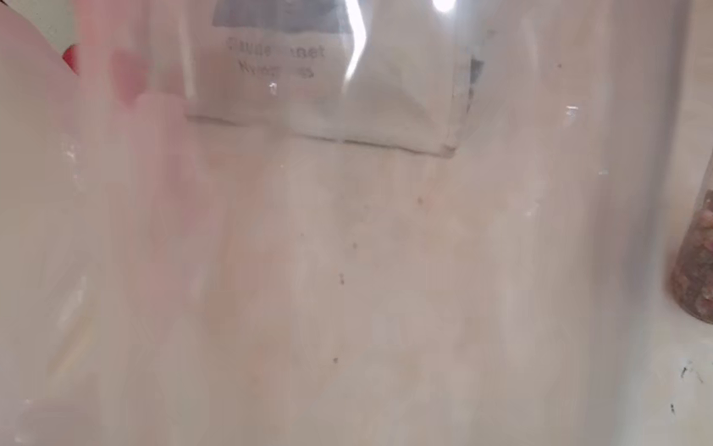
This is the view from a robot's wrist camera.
<question>How far back from the lens is the spot at (698, 53)?
(a) 11.3 inches
(b) 3.7 inches
(c) 19.6 inches
(d) 6.5 inches</question>
<answer>c</answer>
<question>What is the distance between the camera and the spot at (677, 282)?
(a) 7.7 inches
(b) 13.9 inches</question>
<answer>b</answer>
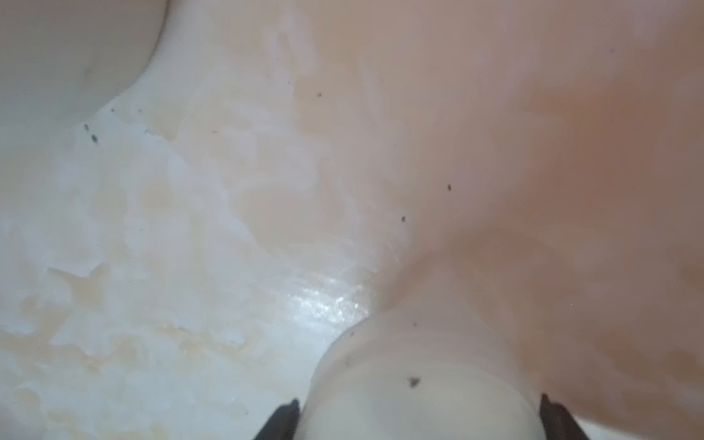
<question>How far back from the lens is the spot at (322, 219)?
(a) 8.6 inches
(b) 4.5 inches</question>
<answer>b</answer>
<question>What is the distance between the camera and the spot at (388, 148)?
(a) 3.9 inches
(b) 6.9 inches</question>
<answer>a</answer>
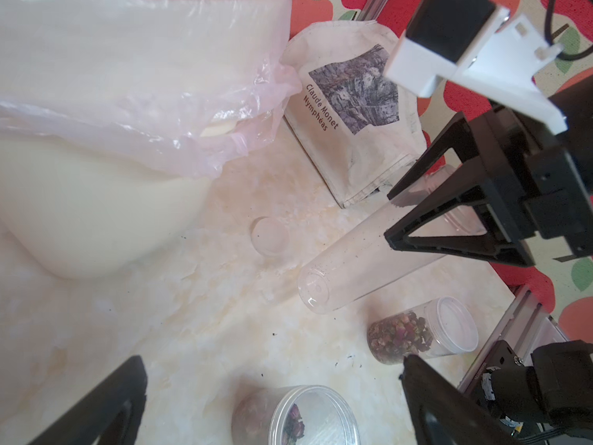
<question>How far back from the lens is the spot at (98, 196)?
(a) 8.4 inches
(b) 5.9 inches</question>
<answer>b</answer>
<question>What is the distance between the camera and the spot at (101, 313)?
(a) 16.2 inches
(b) 9.9 inches
(c) 43.8 inches
(d) 26.7 inches</question>
<answer>b</answer>
